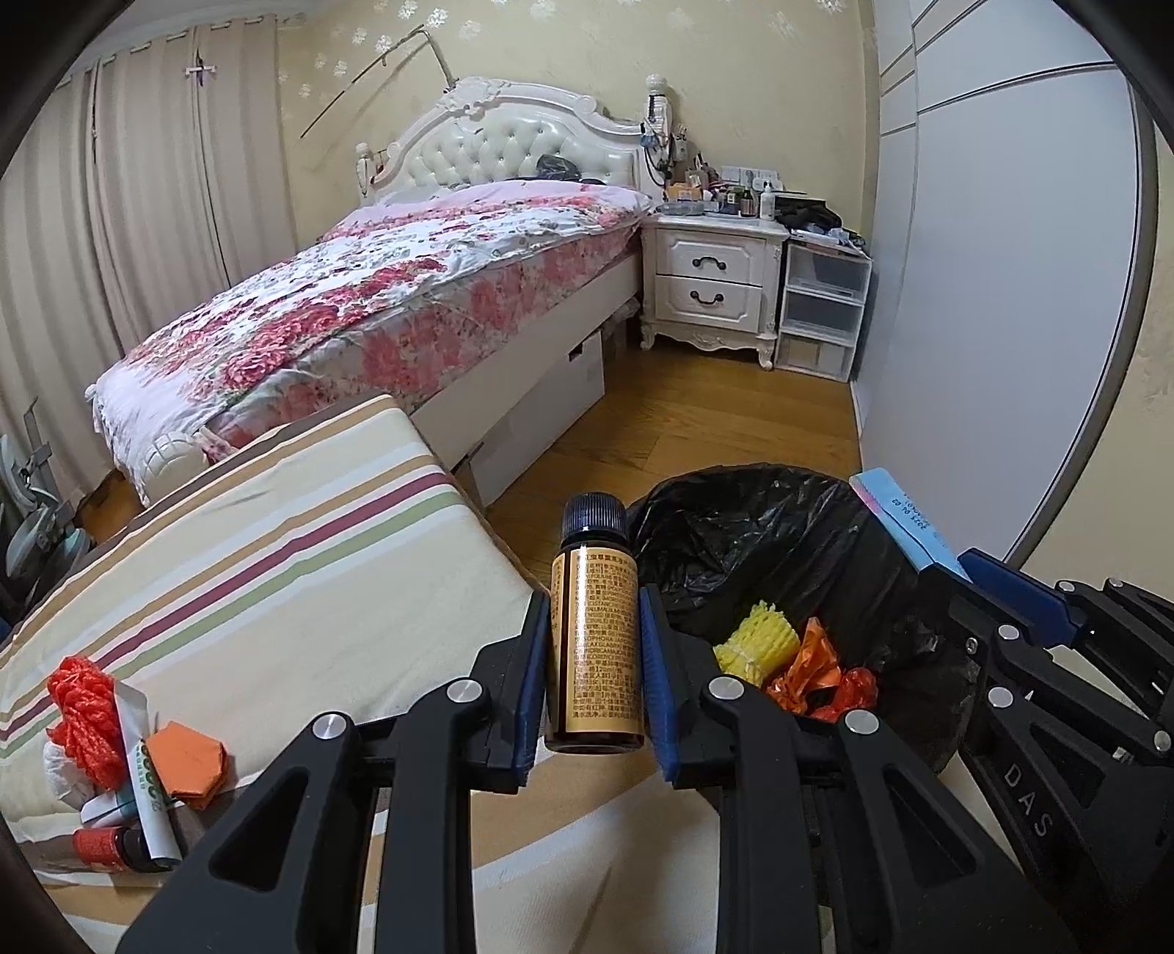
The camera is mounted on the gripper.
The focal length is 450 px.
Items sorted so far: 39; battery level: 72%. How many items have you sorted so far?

I have sorted 39 items so far.

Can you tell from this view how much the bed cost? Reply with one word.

Unknown

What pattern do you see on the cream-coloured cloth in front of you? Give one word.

Stripes

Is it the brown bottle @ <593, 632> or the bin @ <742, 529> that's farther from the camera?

The bin

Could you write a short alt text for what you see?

A gripper holds a small dark bottle with a gold label beside a black-lined bin in a bedroom.

